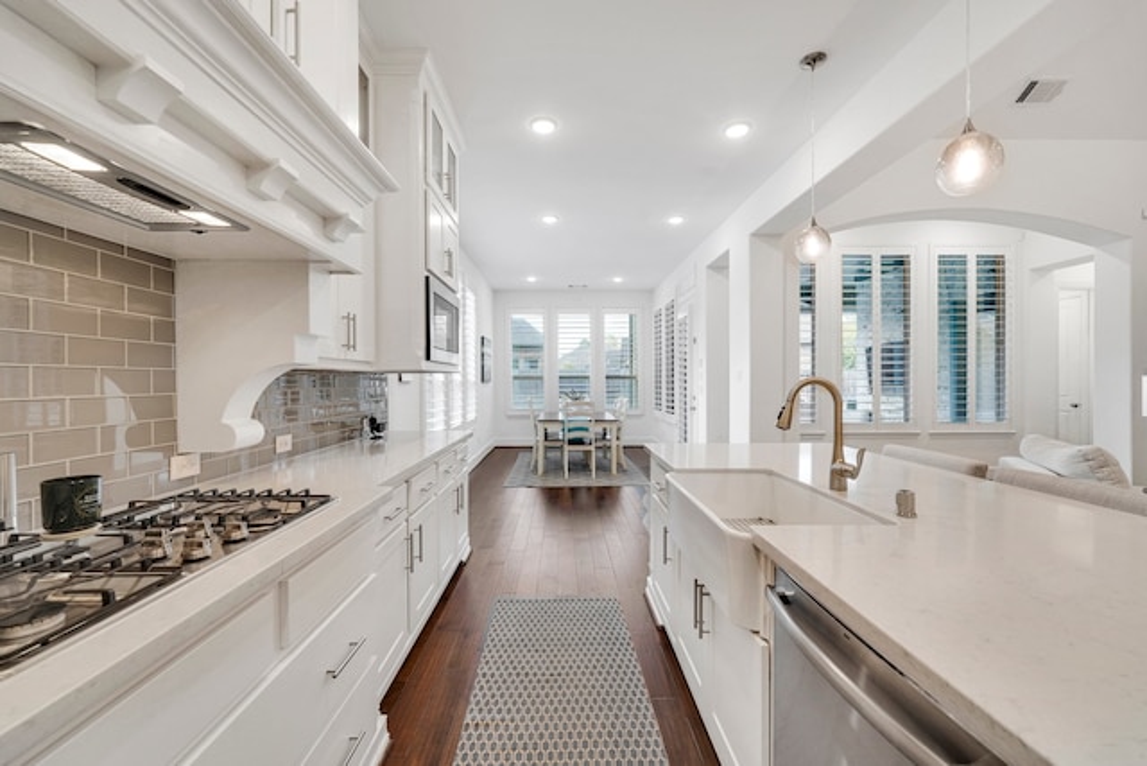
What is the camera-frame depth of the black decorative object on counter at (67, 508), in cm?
98.3
